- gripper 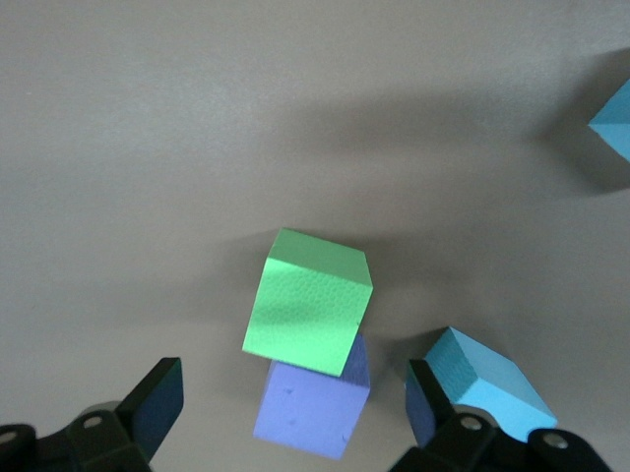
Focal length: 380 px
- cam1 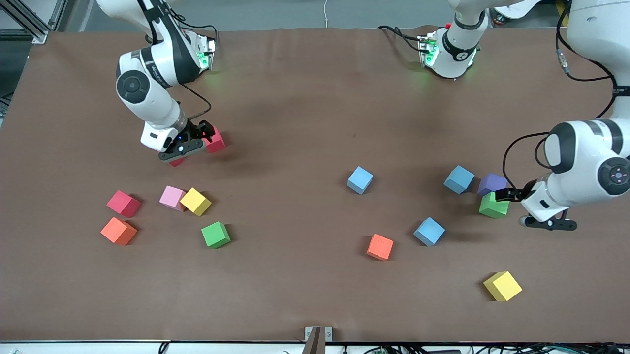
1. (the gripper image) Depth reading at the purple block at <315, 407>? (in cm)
23.4
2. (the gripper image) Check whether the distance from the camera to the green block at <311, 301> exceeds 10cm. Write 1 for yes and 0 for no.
1
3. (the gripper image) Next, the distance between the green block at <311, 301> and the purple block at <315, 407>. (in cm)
7.4
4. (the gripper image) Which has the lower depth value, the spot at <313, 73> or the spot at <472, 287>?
spot at <313, 73>
